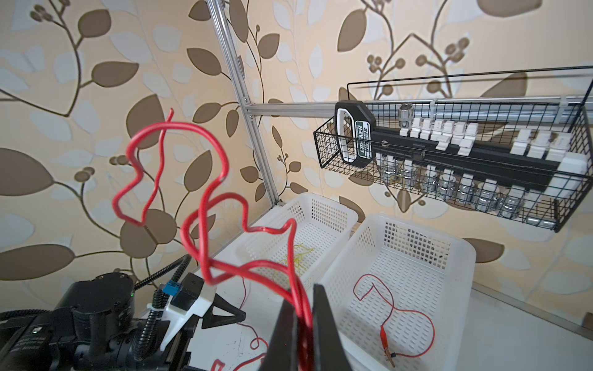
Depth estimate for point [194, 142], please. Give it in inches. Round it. 28
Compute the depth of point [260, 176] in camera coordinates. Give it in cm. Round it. 97
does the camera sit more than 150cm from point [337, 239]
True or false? False
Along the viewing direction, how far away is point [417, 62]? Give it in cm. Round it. 41
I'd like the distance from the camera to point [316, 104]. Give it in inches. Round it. 23
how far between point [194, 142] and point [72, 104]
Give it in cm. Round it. 29
